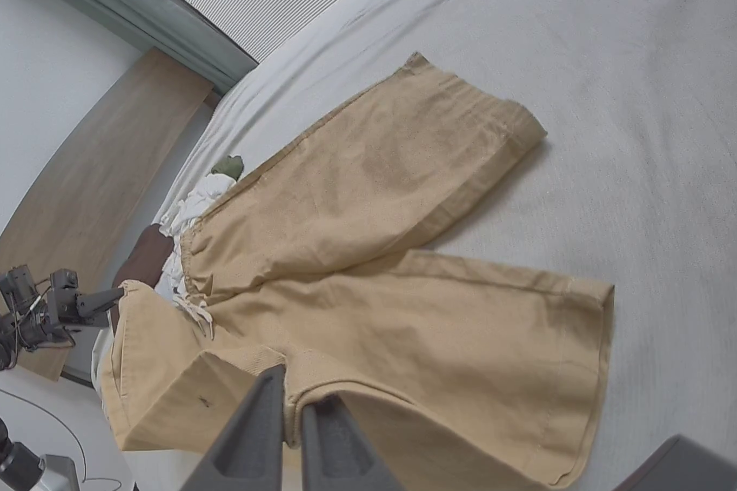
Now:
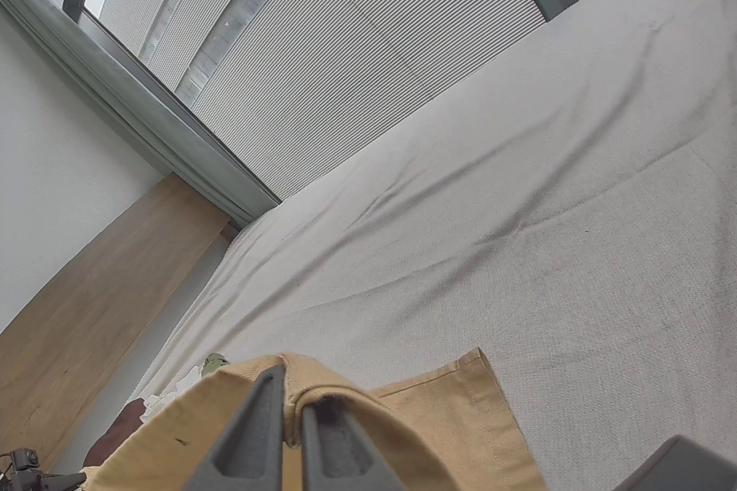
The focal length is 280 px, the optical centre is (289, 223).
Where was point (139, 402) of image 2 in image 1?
[155, 225]
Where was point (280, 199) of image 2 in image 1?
[257, 61]
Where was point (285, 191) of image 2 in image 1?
[262, 53]
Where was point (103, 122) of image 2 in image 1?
[77, 11]
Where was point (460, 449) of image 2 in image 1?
[408, 93]
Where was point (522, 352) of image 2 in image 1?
[441, 46]
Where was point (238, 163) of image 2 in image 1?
[216, 30]
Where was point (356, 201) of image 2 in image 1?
[330, 30]
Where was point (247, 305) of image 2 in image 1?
[242, 125]
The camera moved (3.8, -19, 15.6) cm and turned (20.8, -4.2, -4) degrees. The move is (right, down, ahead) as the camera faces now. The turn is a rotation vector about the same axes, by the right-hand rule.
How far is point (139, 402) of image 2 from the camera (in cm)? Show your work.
In image 1: (155, 225)
Lens distortion: too large to triangulate
Depth by eye ≈ 55.6 cm
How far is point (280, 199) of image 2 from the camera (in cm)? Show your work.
In image 1: (257, 61)
Lens distortion: too large to triangulate
Depth by eye ≈ 134.4 cm
